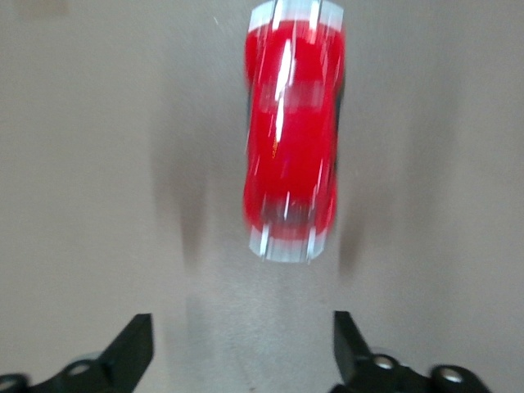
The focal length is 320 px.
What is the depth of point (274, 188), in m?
0.132
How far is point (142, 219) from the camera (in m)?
0.179
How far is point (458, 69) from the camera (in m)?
0.151
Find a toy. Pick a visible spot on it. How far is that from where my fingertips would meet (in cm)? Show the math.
Where the fingertips would meet: at (244, 320), depth: about 16.4 cm
Toy: at (292, 132), depth: about 12.6 cm
Ahead = object depth - fingertip depth = 12.6 - 16.4 = -3.8 cm
Right of the fingertips: about 2.1 cm
Down from the fingertips: about -8.9 cm
Total distance = sqrt(ahead^2 + right^2 + down^2) = sqrt((-3.8)^2 + 2.1^2 + (-8.9)^2) = 9.9 cm
